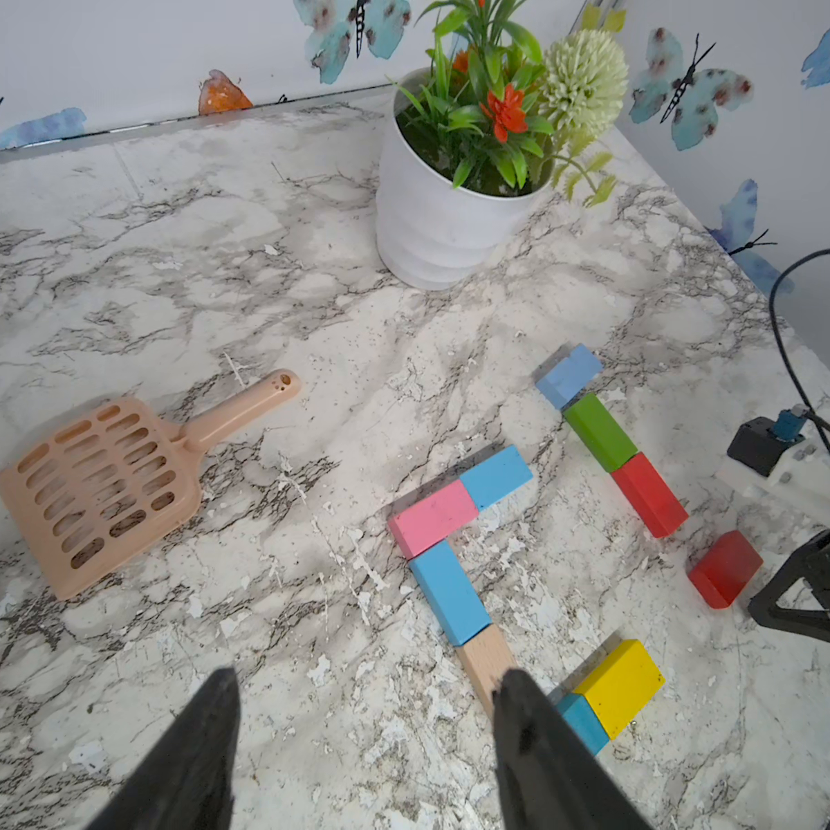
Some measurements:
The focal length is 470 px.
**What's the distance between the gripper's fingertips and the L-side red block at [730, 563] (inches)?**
16.0 inches in a straight line.

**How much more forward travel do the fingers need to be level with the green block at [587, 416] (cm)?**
Still 29.1 centimetres.

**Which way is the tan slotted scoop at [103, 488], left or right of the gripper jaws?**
Easy: left.

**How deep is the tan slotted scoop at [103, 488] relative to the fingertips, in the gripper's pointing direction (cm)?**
16.8 centimetres more.

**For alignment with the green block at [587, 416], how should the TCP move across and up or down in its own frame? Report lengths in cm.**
To line the gripper up with the green block at [587, 416] in its own frame, it should move 18.8 centimetres to the right and 8.6 centimetres down.

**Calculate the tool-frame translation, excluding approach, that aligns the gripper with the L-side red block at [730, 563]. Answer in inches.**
The alignment correction needed for the L-side red block at [730, 563] in the tool frame is 11.5 inches to the right and 6.8 inches down.

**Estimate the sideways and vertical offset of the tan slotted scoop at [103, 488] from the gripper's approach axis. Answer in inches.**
Move 6.1 inches to the left and 2.7 inches down.

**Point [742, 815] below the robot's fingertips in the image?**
Yes.

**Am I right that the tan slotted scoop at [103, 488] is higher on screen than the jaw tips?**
Yes.

